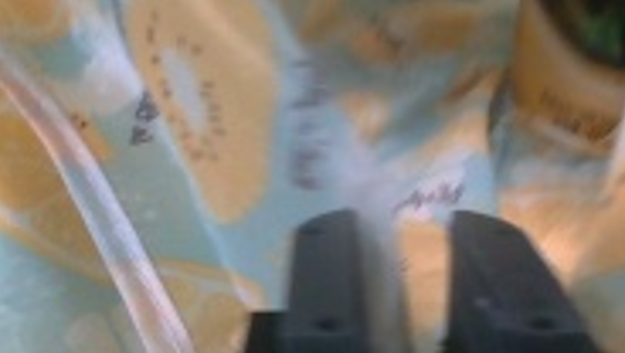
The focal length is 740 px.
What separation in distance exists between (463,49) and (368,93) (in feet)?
0.10

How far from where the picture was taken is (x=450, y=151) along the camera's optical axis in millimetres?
203

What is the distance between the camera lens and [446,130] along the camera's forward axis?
211 mm

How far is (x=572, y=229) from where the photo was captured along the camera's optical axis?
0.613 ft

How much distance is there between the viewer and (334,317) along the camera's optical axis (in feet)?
0.25

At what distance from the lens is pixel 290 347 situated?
0.07m

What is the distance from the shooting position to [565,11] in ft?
0.60

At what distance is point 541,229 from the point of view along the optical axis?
0.19m

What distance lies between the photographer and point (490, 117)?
21.2cm

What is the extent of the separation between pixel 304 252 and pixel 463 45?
0.478 feet

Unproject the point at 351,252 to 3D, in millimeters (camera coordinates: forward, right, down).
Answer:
(93, 5, 10)

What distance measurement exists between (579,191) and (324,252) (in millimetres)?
121

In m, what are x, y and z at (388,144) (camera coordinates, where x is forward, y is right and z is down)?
(0.213, 0.022, -0.009)

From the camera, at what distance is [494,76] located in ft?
0.72

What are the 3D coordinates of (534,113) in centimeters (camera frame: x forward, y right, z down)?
(20.6, 6.2, -1.7)
